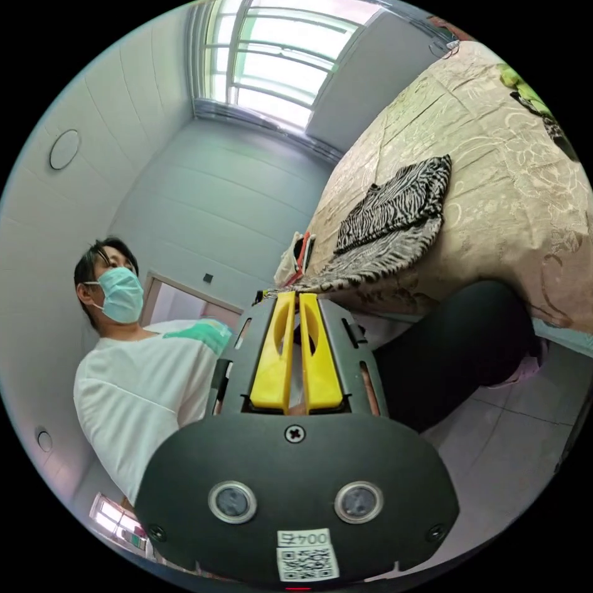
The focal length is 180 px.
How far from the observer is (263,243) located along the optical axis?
2.583m

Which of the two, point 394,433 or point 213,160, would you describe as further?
point 213,160

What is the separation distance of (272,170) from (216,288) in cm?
218.0

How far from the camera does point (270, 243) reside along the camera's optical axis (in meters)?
2.608

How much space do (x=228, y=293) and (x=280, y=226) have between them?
1303mm

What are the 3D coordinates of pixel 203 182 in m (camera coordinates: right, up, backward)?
(-1.505, 1.833, -2.259)

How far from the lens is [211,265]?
2.394 m

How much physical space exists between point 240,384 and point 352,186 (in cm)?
139.9

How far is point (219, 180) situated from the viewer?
233.5 cm

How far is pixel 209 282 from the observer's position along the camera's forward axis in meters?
2.398

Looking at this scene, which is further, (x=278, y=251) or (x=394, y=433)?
(x=278, y=251)

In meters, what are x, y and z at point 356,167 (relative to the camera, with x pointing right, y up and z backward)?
(0.498, 1.082, -1.189)

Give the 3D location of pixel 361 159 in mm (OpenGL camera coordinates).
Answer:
(549, 1188, -1177)

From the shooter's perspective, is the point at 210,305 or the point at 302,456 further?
the point at 210,305

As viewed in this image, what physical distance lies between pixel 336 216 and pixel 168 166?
3091 mm

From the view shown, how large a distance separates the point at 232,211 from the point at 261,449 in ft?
9.594

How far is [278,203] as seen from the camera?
8.599ft

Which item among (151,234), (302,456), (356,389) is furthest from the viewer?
(151,234)

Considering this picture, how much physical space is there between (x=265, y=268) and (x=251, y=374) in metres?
2.614

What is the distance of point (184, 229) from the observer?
2239mm

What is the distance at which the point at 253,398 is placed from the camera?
6.0cm

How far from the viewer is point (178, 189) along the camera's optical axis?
2.137 m

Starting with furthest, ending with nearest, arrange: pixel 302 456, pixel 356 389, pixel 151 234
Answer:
pixel 151 234 → pixel 356 389 → pixel 302 456
